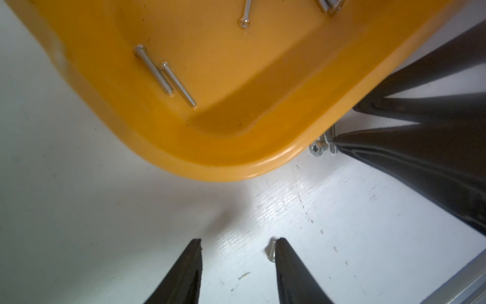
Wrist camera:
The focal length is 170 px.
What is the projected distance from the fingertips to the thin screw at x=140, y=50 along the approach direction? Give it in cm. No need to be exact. 7cm.
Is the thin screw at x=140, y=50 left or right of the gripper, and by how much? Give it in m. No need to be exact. Left by 0.07m.
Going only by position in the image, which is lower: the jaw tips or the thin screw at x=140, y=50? The jaw tips.
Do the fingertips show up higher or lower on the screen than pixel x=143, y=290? Higher.
